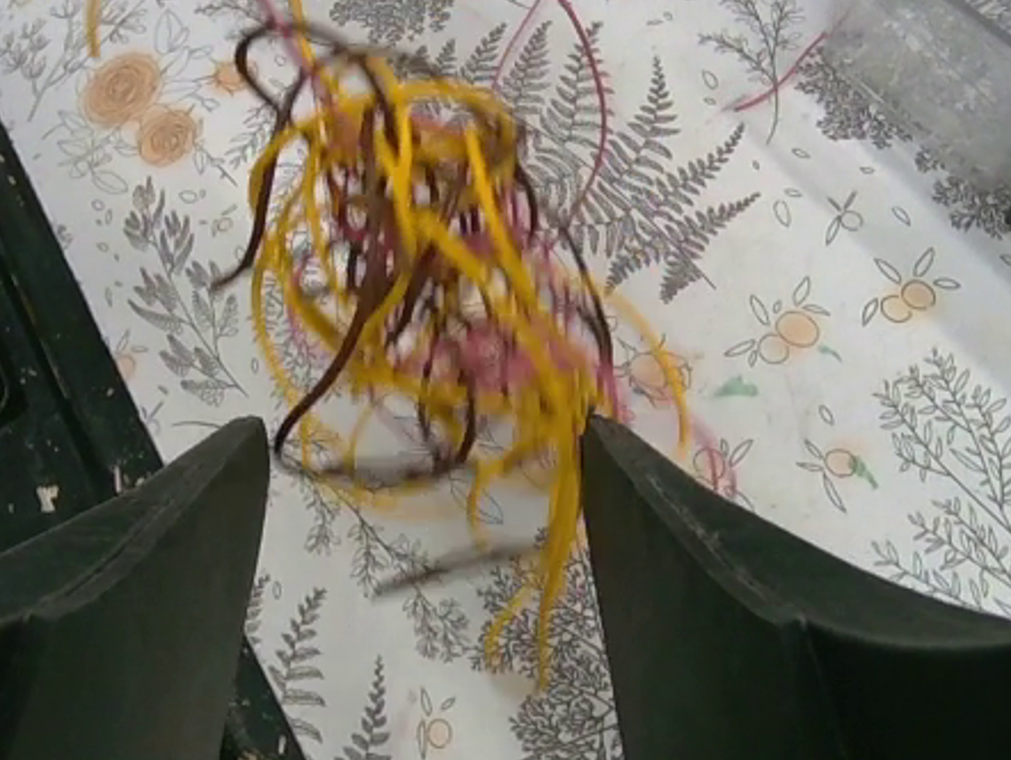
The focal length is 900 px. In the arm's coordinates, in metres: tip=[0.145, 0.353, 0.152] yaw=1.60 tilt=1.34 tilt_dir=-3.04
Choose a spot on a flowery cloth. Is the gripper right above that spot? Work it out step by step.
Flowery cloth: pixel (916, 394)
Spot straight below the gripper: (545, 581)
Offset right in the image ≈ 0.110 m
Offset up in the image ≈ 0.049 m
Image right, in the arm's axes = (cos(yaw), sin(yaw)) = (cos(1.60), sin(1.60)) = (-0.029, 1.000)
Image up, in the arm's axes = (-sin(yaw), cos(yaw)) = (-1.000, -0.029)
Move = offset right × image right + offset up × image up = 0.110 × (-0.029, 1.000) + 0.049 × (-1.000, -0.029) = (-0.052, 0.109) m
Goal = tip + move = (0.145, 0.353) + (-0.052, 0.109) = (0.093, 0.462) m
Distance to move = √((-0.052)² + 0.109²) = 0.121 m
Lined up (within 0.02 m)? 0.121 ≥ 0.02, so no
